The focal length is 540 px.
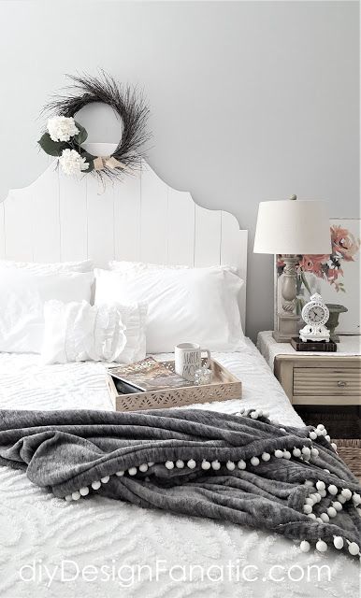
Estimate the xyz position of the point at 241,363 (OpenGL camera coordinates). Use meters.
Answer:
(0.26, -0.27, -2.25)

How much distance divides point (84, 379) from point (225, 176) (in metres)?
1.41

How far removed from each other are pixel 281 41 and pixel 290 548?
8.25ft

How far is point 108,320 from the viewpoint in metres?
2.28

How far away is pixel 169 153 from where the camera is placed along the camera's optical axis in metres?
2.82

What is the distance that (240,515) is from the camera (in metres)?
1.07

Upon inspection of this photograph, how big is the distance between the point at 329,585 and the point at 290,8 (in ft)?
8.81

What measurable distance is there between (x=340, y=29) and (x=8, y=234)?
2014mm

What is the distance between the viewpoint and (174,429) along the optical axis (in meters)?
1.32

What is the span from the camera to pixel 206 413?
1.42m

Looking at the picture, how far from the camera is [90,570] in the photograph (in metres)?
0.95

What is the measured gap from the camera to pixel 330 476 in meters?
1.23

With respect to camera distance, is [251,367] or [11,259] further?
[11,259]

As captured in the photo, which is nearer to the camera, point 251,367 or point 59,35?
point 251,367

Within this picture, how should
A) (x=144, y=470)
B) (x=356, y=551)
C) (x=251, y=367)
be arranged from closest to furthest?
(x=356, y=551)
(x=144, y=470)
(x=251, y=367)

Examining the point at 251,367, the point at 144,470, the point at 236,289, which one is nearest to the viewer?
the point at 144,470

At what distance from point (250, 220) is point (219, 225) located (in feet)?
0.59

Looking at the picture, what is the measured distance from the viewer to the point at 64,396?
1.81m

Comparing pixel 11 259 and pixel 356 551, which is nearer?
pixel 356 551

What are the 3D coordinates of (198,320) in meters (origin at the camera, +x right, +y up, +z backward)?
(0.08, -0.10, -2.44)

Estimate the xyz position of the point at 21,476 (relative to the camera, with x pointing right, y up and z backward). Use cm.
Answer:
(-37, -42, -127)

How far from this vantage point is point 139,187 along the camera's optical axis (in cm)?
280

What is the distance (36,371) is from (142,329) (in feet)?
1.58
